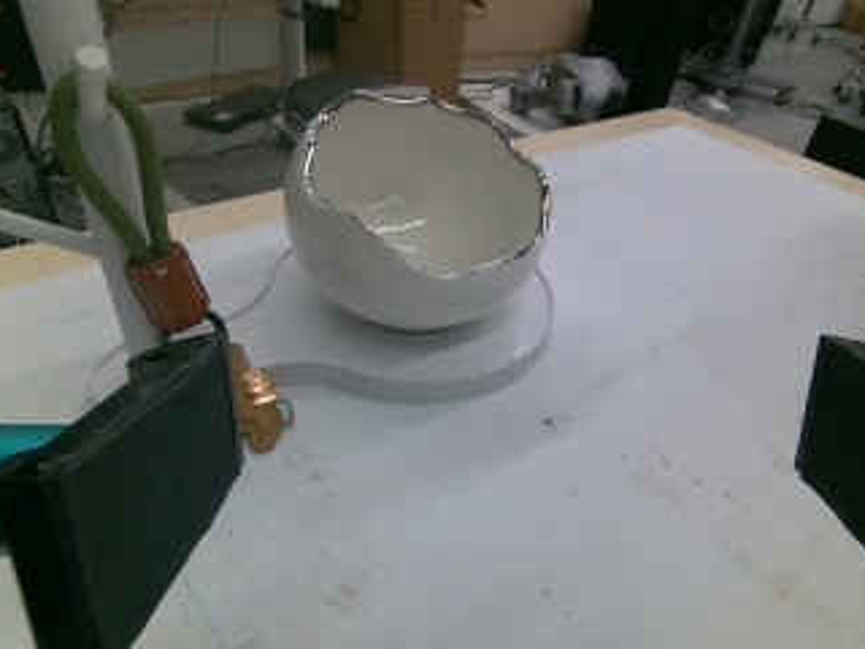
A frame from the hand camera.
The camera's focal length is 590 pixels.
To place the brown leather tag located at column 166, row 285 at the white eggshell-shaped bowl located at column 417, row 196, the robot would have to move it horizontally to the right in the image.
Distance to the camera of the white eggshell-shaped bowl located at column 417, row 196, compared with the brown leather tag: farther.
